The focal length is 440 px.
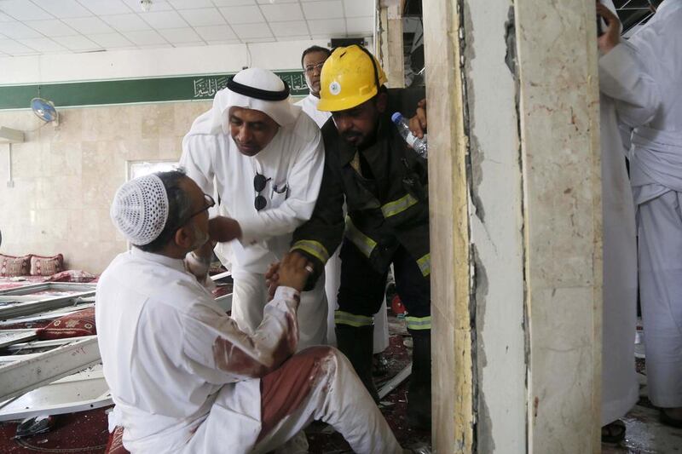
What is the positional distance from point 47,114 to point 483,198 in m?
8.70

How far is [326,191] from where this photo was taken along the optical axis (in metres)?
2.00

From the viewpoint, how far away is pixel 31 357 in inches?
74.8

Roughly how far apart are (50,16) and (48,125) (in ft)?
6.90

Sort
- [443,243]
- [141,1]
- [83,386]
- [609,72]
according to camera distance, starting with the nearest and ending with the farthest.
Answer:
[443,243], [609,72], [83,386], [141,1]

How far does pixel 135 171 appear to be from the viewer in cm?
777

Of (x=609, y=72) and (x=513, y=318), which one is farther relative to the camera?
(x=609, y=72)

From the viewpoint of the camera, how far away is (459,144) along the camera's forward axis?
99cm

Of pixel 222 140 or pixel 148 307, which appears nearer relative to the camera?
pixel 148 307

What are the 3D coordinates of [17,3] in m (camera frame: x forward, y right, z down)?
(5.96, -4.39, -3.03)

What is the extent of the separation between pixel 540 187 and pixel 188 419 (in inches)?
44.4

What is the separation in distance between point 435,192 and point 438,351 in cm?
45

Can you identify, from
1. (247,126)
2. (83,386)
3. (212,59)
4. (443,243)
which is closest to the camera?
(443,243)

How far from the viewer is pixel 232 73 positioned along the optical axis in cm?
762

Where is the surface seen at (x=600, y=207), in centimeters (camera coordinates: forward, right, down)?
(95, 56, -4)

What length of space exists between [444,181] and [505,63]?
0.29 metres

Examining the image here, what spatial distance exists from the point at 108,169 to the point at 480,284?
8.07 m

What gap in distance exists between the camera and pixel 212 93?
7574mm

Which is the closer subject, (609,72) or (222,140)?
(609,72)

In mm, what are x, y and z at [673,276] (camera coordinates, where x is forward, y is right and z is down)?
(1655, 1250, 186)

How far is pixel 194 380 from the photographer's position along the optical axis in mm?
1246

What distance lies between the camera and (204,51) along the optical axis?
757cm

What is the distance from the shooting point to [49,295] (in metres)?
4.49
